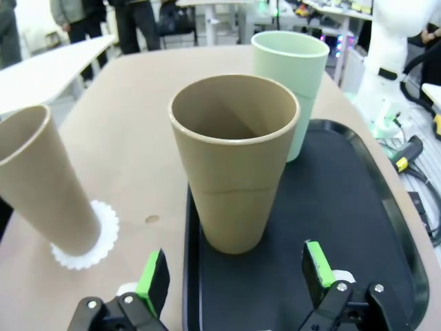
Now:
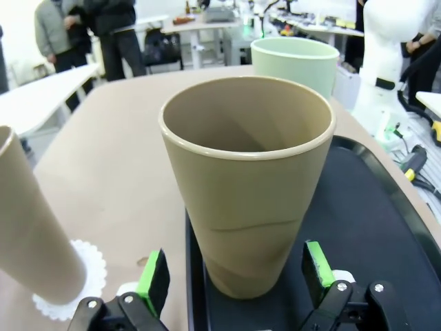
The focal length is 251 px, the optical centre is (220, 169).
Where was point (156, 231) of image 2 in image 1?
[163, 194]
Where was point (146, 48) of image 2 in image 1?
[161, 19]
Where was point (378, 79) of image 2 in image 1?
[381, 69]
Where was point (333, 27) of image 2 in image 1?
[349, 10]
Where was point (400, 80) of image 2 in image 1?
[403, 72]
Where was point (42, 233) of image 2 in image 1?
[70, 192]
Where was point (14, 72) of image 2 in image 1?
[26, 39]
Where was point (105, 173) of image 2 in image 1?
[120, 142]
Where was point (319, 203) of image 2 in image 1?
[305, 180]
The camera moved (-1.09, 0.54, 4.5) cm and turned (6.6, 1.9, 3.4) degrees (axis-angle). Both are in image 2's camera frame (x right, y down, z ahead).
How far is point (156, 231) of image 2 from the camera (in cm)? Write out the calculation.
Same point in image 1: (163, 194)
Lens distortion: small
Without the rotation = (163, 194) rotated by (-6.6, -1.9, -3.4) degrees = (155, 228)
Parallax in y = 228 - 231 = -3 px, too small to triangulate
Depth by eye ≈ 25.6 cm
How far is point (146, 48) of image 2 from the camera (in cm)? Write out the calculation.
Same point in image 1: (161, 19)
Lens distortion: too large to triangulate
Depth by eye ≈ 250.0 cm
